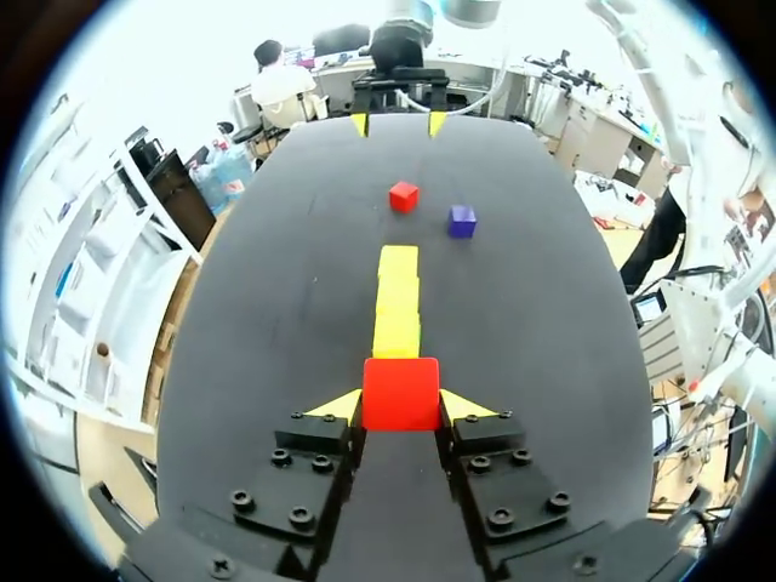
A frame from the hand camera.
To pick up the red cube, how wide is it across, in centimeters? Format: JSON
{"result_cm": 3.2}
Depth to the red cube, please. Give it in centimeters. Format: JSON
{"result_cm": 9.8}
